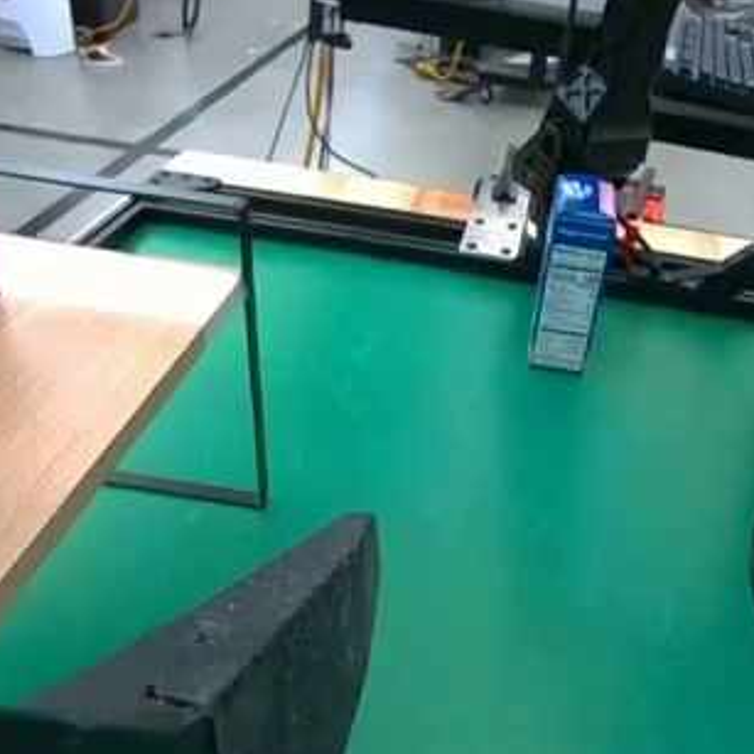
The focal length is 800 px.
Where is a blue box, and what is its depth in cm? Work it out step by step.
Position in the image: (578, 244)
Edges: (558, 367), (590, 175)
Span in pixels = √((590 − 558)² + (367 − 175)²) = 195 px
Physical span ≈ 13.6 cm
Distance from the camera = focal length × physical span ÷ span in pixels = 800 × 13.6 ÷ 195 = 55.8 cm
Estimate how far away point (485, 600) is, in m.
0.41
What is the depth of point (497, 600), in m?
0.41
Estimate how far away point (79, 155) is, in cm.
273.8
